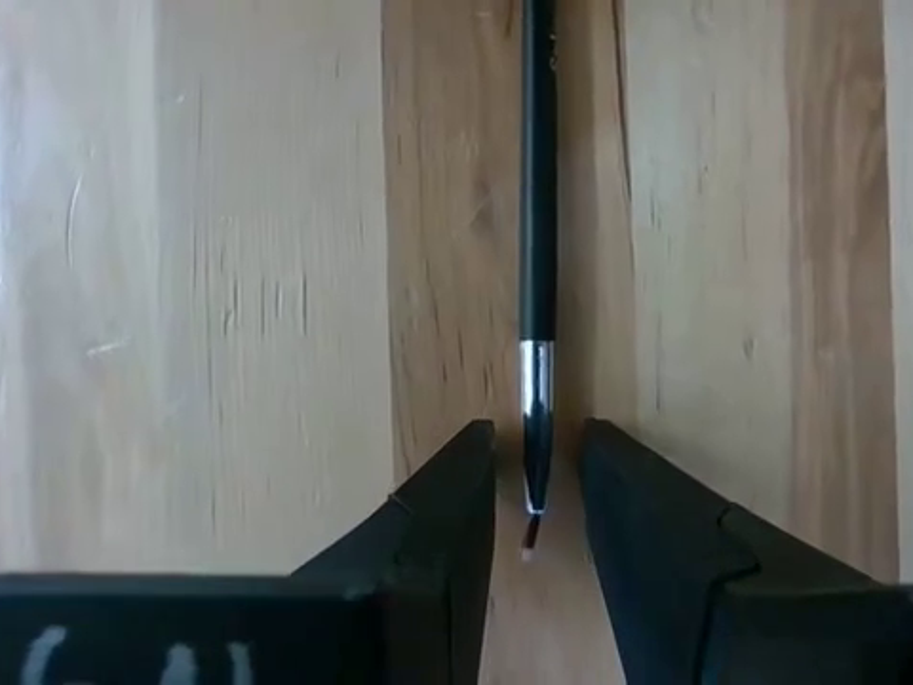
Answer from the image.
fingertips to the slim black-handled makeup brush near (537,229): 1.6in
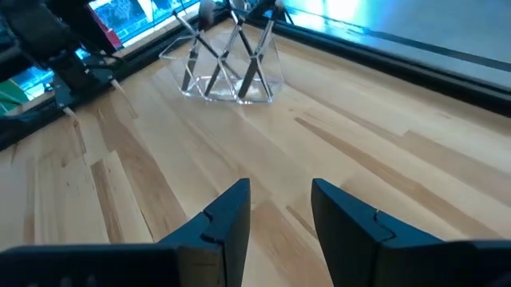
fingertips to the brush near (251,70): 11.4in
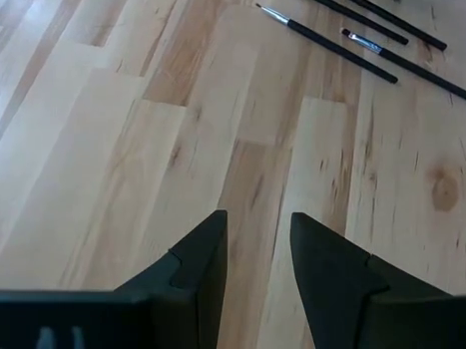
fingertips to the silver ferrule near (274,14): 9.7in
